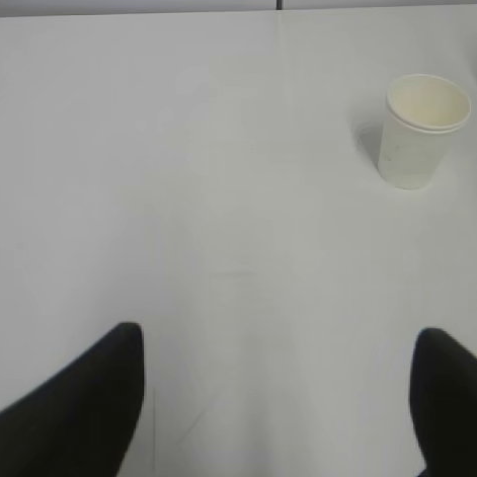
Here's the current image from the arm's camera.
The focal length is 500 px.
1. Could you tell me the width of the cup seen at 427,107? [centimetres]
5.9 cm.
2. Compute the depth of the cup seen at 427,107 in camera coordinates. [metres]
0.454 m.
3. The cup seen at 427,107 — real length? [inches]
4.0 in.
